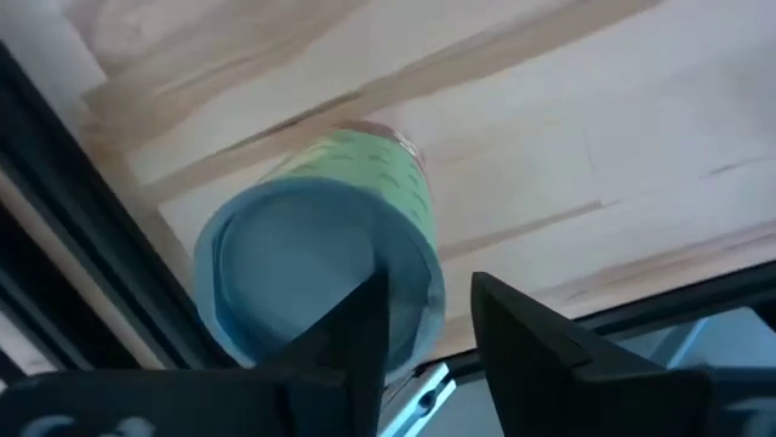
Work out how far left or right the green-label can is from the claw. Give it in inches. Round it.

1 to the left

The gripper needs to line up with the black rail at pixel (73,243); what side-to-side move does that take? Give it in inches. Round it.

6 to the left

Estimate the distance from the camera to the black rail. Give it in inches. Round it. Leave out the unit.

7

